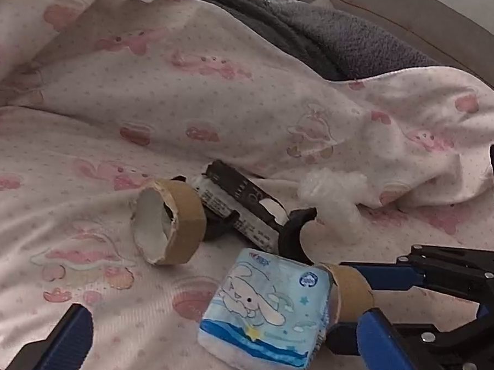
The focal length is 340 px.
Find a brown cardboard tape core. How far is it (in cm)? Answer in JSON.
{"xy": [178, 209], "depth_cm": 16.2}
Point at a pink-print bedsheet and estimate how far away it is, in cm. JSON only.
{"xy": [50, 90], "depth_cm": 25.6}
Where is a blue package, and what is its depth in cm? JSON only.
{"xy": [267, 317], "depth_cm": 16.0}
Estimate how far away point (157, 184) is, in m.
0.175
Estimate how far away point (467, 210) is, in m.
0.331
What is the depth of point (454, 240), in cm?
32.7
